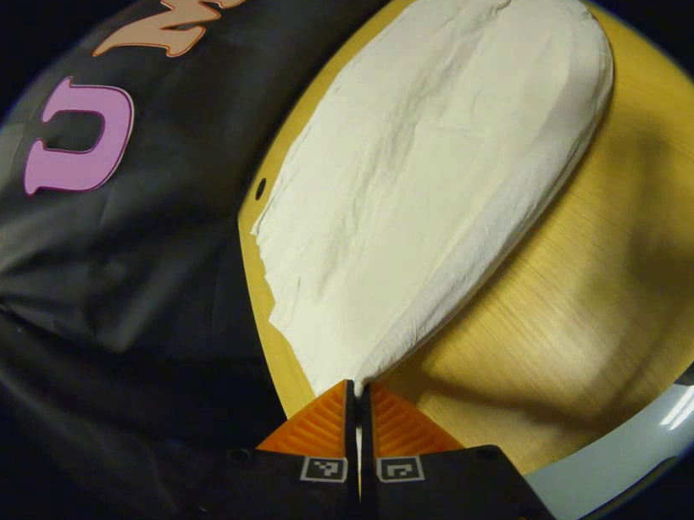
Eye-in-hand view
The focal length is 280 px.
Question: Estimate the distance that separates the surface at (191, 243) and the black booth wall @ (141, 240). [mm]
Answer: My estimate is 118 mm.

Question: Find the distance between the black booth wall @ (141, 240) and the camera. [mm]
Answer: Approximately 449 mm.

Question: The surface at (411, 284): how much farther than the surface at (307, 448), in mm?
Answer: The gap is 89 mm.

Question: What is the depth value of the surface at (571, 213), in mm?
Answer: Depth: 94 mm.

Question: What's the depth of the surface at (353, 205) in this frame, in mm?
Answer: It's 223 mm away.

Question: Straight-line distance, the surface at (571, 213) to the surface at (490, 377), in mm?
Answer: 102 mm

Question: Please compare the surface at (532, 390) and the surface at (191, 243) and say which is nearer to the camera.
Answer: That's the surface at (532, 390).

